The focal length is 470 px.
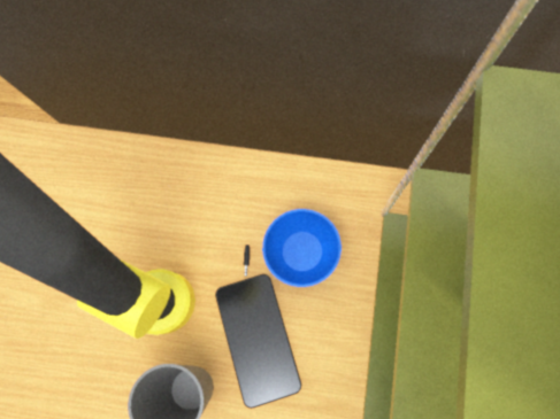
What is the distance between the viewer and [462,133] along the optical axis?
872 mm

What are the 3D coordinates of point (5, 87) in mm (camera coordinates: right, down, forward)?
(-770, -342, 1395)

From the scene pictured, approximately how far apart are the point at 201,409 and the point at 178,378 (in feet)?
0.386

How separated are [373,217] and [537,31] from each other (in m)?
0.305

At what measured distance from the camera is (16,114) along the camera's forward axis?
4.506 ft

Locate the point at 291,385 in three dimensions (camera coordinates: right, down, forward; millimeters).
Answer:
(14, 212, 568)

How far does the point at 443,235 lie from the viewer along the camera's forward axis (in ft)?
1.364

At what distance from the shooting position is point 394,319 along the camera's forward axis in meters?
0.575

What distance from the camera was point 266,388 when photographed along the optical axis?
569mm

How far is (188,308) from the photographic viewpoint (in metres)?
0.575

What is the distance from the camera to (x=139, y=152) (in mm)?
660

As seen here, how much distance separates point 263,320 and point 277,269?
66 millimetres

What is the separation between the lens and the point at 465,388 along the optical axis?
220 millimetres

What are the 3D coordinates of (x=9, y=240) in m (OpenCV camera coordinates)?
(-0.137, 0.016, 0.251)

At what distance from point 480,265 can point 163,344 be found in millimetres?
461

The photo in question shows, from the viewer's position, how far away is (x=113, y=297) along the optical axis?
401 mm

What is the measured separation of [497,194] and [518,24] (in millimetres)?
83
